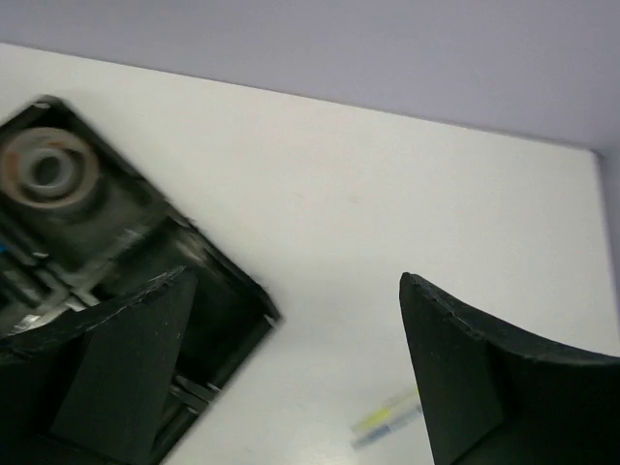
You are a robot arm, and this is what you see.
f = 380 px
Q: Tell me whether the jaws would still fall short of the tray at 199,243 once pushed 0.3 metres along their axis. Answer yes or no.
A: no
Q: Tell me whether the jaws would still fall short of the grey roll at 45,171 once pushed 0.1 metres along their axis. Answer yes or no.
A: yes
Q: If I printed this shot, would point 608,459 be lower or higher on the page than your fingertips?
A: In the shot, point 608,459 appears lower than the fingertips.
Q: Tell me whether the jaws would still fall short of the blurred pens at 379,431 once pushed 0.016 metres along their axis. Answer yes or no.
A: yes
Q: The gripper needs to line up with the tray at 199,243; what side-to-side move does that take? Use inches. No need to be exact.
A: About 4 inches to the left, I think.
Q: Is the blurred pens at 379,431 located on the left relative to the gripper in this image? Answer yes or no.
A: no
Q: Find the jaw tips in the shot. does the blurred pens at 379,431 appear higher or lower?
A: The blurred pens at 379,431 is lower in the shot.
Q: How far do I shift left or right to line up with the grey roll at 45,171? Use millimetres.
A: Around 268 millimetres to the left.
